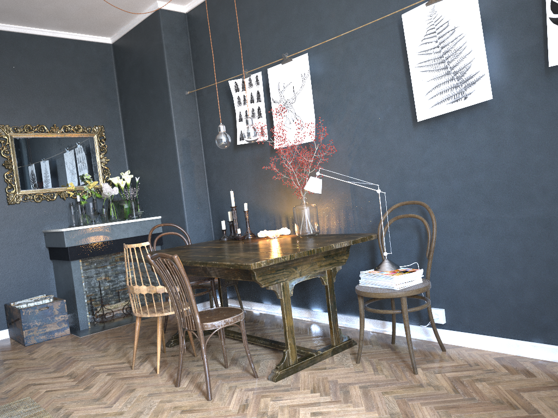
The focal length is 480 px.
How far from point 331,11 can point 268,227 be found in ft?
5.95

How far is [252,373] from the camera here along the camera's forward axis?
292 cm

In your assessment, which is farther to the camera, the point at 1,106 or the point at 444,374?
the point at 1,106

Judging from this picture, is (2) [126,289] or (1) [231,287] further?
(2) [126,289]

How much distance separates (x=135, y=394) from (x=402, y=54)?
2641mm

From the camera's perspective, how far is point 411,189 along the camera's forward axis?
3143 mm

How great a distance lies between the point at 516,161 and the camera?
264 cm

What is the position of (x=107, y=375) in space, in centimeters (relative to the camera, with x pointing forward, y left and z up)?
(319, 113, -105)

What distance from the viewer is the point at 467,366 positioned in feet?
8.69

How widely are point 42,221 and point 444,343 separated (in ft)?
12.9

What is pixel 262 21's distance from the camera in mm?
3993

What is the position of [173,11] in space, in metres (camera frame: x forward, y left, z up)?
(4.70, 1.03, 2.00)

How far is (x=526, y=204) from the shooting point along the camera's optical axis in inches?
103

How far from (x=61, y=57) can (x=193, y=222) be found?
225 centimetres

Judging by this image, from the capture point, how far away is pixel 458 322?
3.01 m

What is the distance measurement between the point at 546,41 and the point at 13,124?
4560 millimetres

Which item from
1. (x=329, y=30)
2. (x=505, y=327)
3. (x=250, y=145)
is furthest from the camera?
(x=250, y=145)

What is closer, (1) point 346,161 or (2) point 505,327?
(2) point 505,327

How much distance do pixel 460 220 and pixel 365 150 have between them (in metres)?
0.83

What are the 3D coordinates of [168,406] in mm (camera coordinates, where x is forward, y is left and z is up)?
(2579, 592, -1016)

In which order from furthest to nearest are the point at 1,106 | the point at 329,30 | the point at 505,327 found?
the point at 1,106 > the point at 329,30 > the point at 505,327

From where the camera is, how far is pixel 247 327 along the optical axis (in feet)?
13.0

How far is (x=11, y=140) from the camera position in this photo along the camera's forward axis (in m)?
4.68
